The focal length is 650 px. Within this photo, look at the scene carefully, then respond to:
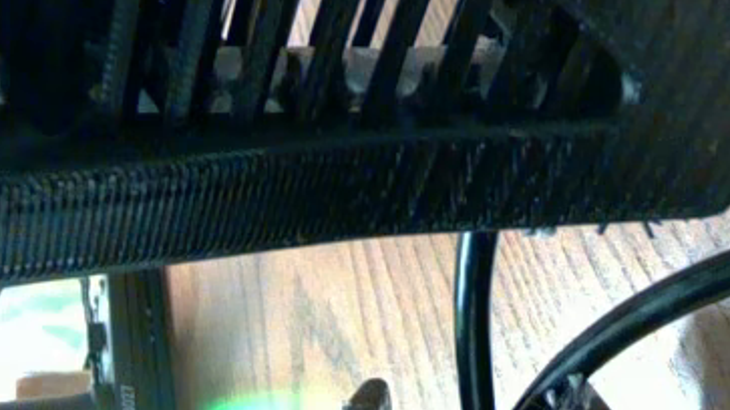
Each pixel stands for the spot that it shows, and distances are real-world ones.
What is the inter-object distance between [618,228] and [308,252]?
13.3 centimetres

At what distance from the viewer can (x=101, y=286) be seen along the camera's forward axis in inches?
15.90

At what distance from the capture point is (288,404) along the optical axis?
0.24 m

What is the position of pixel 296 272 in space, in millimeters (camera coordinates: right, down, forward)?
(-23, 24, 235)

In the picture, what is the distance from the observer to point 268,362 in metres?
0.25

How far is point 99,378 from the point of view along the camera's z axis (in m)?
0.38

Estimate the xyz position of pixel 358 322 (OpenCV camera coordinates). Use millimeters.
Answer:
(-1, 34, 194)

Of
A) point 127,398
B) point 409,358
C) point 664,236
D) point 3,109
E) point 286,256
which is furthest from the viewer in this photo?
point 127,398

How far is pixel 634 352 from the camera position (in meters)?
0.11

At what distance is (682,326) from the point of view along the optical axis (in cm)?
9.9

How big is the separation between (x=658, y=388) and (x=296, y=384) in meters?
0.15

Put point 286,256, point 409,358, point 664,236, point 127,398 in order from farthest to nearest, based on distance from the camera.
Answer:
point 127,398 → point 286,256 → point 409,358 → point 664,236

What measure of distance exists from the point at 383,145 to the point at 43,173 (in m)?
0.02

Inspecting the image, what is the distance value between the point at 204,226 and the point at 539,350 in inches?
3.65

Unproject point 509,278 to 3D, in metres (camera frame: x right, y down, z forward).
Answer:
(0.031, 0.016, 0.136)

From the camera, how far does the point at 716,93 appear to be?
1.98 inches

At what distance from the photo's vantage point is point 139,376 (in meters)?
0.36

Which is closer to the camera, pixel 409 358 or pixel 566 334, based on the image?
pixel 566 334

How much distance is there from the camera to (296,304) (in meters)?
0.23

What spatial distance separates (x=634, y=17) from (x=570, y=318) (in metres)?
0.08

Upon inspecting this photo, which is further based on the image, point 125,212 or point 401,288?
point 401,288

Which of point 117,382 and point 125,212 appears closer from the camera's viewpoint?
point 125,212
